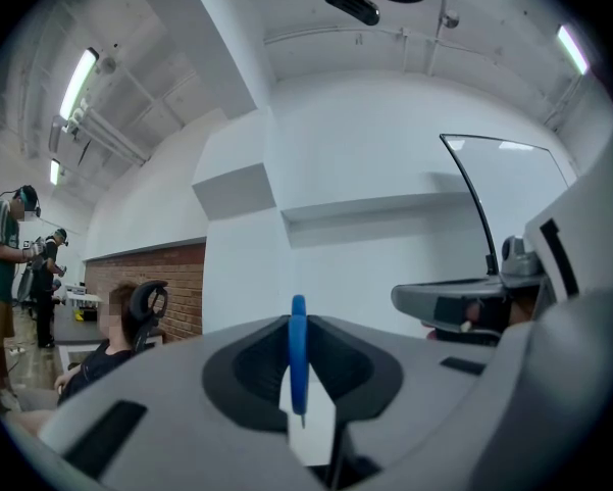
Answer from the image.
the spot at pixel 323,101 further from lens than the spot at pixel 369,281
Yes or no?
yes
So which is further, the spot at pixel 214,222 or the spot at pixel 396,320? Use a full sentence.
Seen from the camera, of the spot at pixel 214,222 and the spot at pixel 396,320 the further one is the spot at pixel 214,222.
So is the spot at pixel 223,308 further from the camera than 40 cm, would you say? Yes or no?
yes
